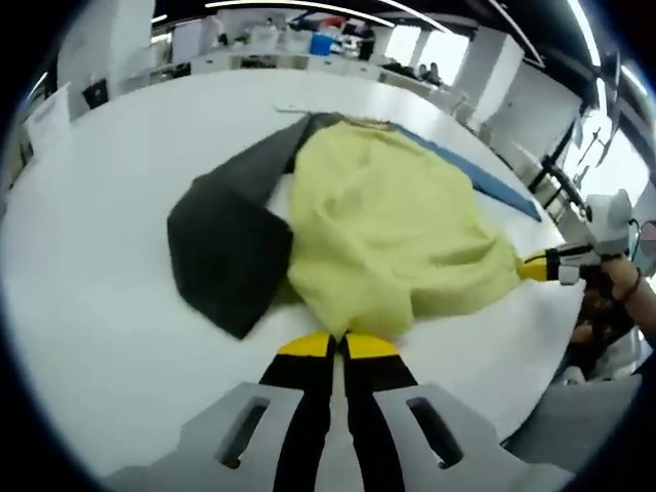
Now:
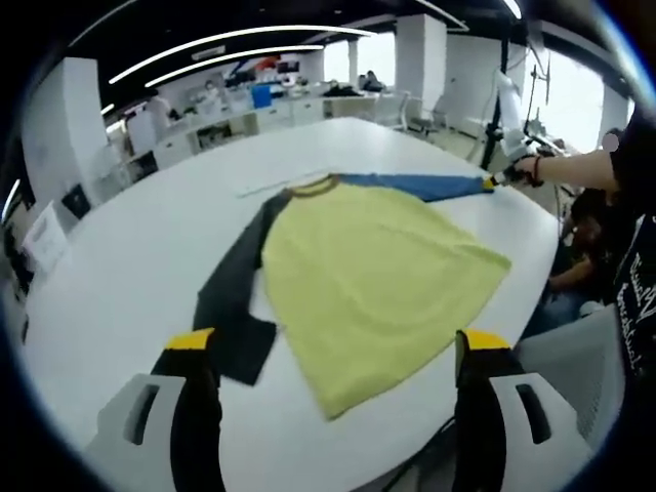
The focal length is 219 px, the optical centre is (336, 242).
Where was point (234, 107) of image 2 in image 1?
[289, 45]
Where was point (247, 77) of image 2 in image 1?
[309, 27]
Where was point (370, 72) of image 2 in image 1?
[433, 64]
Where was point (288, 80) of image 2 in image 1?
[350, 43]
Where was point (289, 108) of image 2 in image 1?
[344, 65]
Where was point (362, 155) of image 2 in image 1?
[422, 123]
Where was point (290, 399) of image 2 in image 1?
hidden
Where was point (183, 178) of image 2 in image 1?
[215, 84]
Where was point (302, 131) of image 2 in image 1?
[359, 82]
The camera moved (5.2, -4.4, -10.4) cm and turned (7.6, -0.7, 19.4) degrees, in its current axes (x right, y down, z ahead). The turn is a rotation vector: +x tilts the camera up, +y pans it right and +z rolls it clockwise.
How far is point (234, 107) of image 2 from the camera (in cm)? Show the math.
Same point in image 1: (289, 45)
Lens distortion: too large to triangulate
Estimated depth ≈ 180.4 cm
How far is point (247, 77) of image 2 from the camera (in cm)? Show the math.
Same point in image 1: (309, 27)
Lens distortion: too large to triangulate
Estimated depth ≈ 409.5 cm
